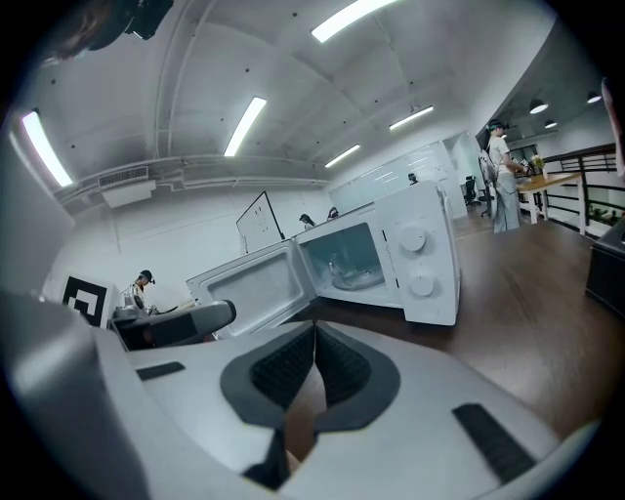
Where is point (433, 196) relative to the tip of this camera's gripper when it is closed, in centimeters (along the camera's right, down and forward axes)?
(16.3, -12.3, 5.2)

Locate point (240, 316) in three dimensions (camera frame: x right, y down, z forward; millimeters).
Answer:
(-222, 200, 390)

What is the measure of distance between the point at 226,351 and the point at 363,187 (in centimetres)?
553.1

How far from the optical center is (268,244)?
2.045 meters

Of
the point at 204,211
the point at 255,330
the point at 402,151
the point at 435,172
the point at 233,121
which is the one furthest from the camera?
the point at 402,151

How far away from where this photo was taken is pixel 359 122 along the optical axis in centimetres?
344.0

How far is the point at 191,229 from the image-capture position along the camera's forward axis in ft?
8.605

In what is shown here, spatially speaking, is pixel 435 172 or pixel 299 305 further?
pixel 435 172

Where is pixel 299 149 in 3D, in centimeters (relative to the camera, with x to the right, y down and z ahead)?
(-53.4, -330.8, 432.8)

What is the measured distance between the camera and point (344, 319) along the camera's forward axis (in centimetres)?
36.6

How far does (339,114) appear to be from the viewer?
316.6 cm

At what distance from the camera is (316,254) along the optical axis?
54.5cm

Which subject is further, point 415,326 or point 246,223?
point 246,223

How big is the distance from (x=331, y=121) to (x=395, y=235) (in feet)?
15.776

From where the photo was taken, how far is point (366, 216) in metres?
0.283

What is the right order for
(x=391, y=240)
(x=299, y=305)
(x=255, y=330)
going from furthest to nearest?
(x=299, y=305)
(x=255, y=330)
(x=391, y=240)

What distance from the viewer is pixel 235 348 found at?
0.220 feet

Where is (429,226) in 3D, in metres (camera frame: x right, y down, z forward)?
(0.158, -0.033, 0.174)

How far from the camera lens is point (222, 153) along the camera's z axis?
2216 mm

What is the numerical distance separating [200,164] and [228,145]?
3.850 ft

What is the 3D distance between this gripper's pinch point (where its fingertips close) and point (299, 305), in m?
0.417

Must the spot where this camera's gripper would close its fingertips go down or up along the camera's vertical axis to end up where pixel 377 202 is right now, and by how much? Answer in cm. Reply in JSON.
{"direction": "up", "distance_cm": 13.1}

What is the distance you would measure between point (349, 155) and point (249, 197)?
3.773 metres

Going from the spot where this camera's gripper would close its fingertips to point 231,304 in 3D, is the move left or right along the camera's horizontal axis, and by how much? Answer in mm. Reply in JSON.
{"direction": "left", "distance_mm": 75}

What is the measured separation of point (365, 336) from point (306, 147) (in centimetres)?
549.8

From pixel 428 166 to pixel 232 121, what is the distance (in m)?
5.181

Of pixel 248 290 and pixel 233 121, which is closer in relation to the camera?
pixel 248 290
